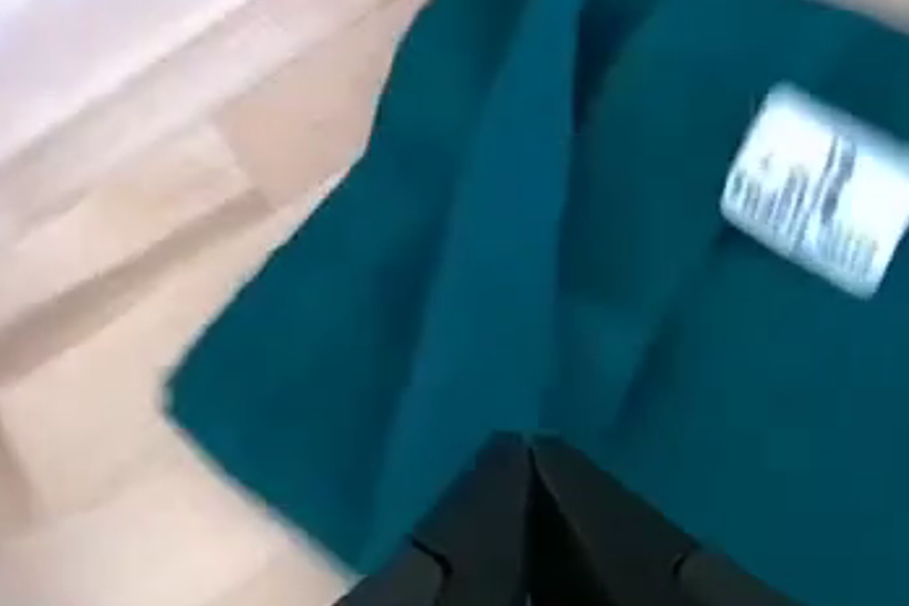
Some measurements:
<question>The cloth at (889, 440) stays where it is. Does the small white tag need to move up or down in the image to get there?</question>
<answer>down</answer>
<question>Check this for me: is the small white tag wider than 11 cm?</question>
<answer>no</answer>
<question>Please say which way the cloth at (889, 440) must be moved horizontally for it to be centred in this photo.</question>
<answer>left</answer>
